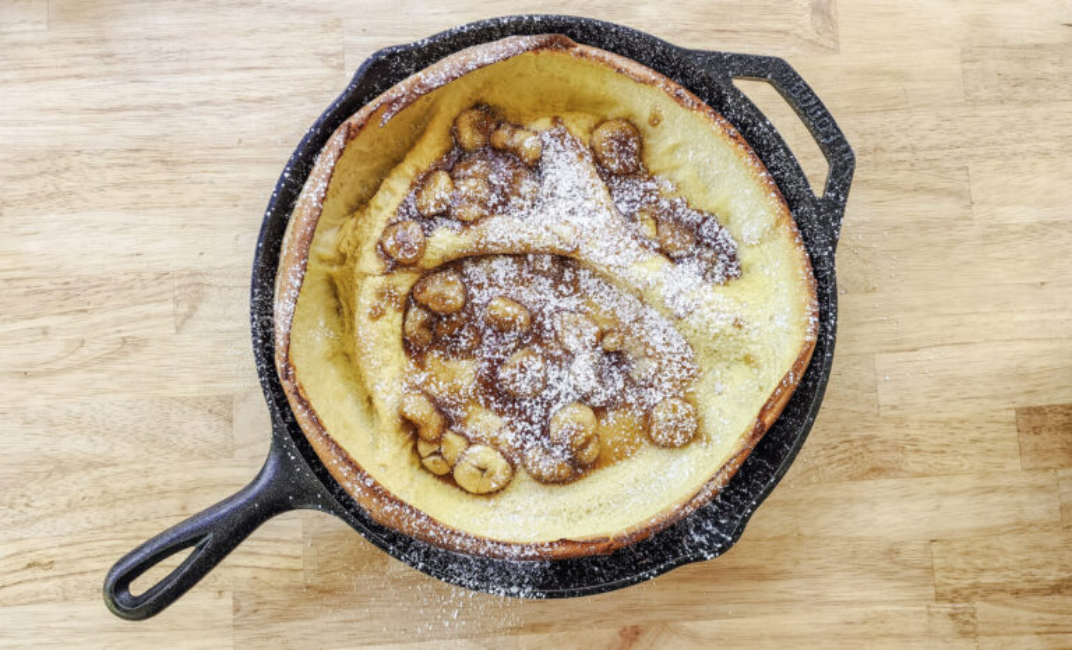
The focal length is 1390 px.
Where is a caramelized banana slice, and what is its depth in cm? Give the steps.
Pixel: (575, 431)
Edges: (563, 406), (591, 463)
Apparent size = sqrt((591 - 563)^2 + (463 - 406)^2) = 64 px
True size: about 3.5 cm
Distance from the camera = focal length * true size / apparent size = 1390 * 3.5 / 64 = 76.0 cm
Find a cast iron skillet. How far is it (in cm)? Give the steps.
Pixel: (500, 573)
Edges: (131, 618), (829, 122)
Apparent size = sqrt((829 - 131)^2 + (618 - 122)^2) = 856 px
True size: about 46.1 cm
Distance from the camera = focal length * true size / apparent size = 1390 * 46.1 / 856 = 74.9 cm
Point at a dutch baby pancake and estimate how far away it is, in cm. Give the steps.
Pixel: (539, 303)
Edges: (279, 349), (803, 253)
Apparent size = sqrt((803 - 279)^2 + (349 - 253)^2) = 533 px
True size: about 29.0 cm
Distance from the camera = focal length * true size / apparent size = 1390 * 29.0 / 533 = 75.6 cm
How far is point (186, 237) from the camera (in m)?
0.815
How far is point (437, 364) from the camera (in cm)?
76.9
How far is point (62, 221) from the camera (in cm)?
81.9
